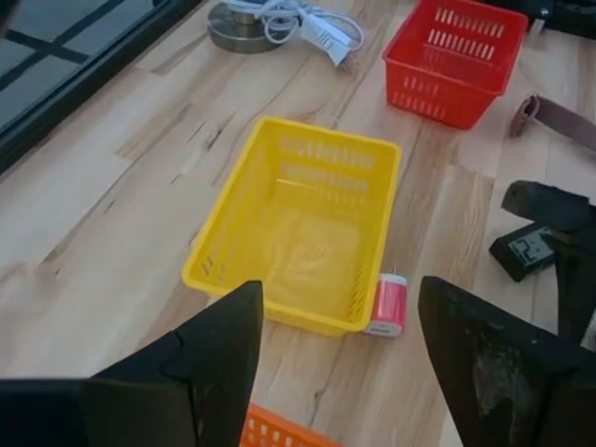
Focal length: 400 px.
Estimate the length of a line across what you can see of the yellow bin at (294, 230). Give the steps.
True span ≈ 11.2 cm
Opposite edges: (214, 207), (384, 244)
Apparent span = √((384 − 214)² + (244 − 207)²) = 174 px
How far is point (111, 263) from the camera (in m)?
0.303
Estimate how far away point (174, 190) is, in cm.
34.4
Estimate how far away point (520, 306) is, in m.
0.296
